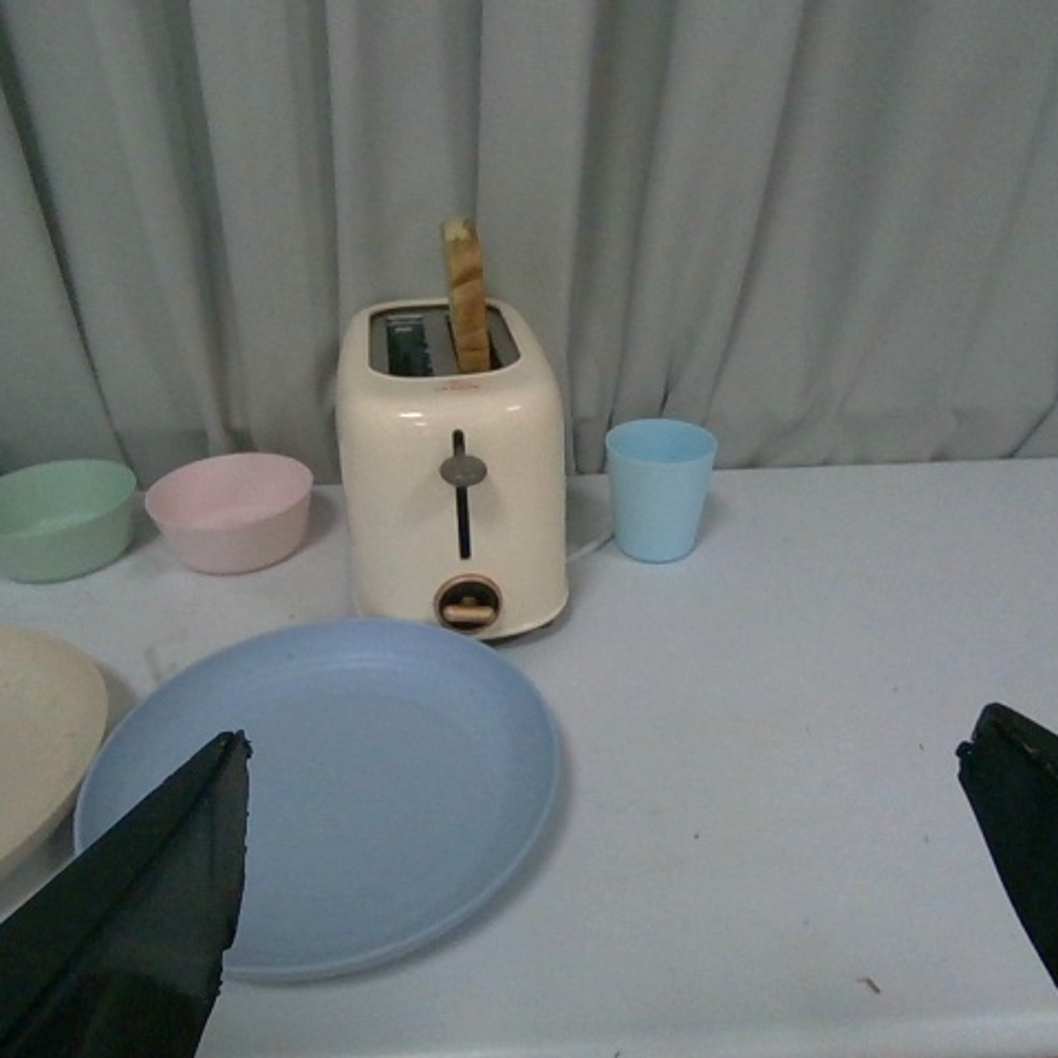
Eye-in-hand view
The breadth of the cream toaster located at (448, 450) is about 12.5 cm.
